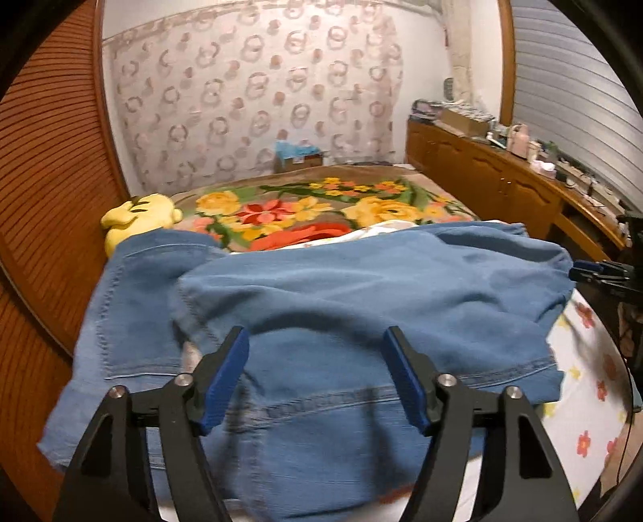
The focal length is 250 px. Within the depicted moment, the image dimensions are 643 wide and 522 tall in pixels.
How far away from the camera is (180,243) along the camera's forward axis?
8.99 inches

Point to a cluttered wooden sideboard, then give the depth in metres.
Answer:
[502, 188], 1.087 metres

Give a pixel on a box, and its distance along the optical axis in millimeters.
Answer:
(298, 161), 1612 millimeters

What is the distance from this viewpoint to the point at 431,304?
0.18m

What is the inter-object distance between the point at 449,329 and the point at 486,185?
1.52m

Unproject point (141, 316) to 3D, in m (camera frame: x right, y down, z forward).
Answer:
(-0.163, 0.044, 0.190)

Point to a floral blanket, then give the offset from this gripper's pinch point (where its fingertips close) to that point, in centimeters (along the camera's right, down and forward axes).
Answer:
[281,208], offset (-12.9, -27.9, 82.6)

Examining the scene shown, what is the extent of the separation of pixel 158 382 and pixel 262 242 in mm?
670

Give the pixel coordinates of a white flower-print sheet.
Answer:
(590, 361)

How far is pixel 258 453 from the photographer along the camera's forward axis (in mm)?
101

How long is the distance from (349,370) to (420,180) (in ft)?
4.46

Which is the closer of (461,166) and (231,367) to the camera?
(231,367)

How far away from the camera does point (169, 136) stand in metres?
1.39

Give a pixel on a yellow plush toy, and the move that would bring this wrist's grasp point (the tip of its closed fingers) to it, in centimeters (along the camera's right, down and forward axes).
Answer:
(136, 216), offset (-59.8, -21.5, 53.3)

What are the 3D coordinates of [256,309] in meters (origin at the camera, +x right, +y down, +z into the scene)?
(-0.037, 0.025, 0.156)

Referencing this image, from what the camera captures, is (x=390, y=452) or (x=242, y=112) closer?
(x=390, y=452)

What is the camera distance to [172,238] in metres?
0.23

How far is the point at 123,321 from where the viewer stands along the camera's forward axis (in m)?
0.18

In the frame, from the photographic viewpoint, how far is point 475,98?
125.7 centimetres

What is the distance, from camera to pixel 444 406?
0.203 ft

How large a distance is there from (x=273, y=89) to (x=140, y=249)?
5.647 ft

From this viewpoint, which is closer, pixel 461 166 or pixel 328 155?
pixel 461 166
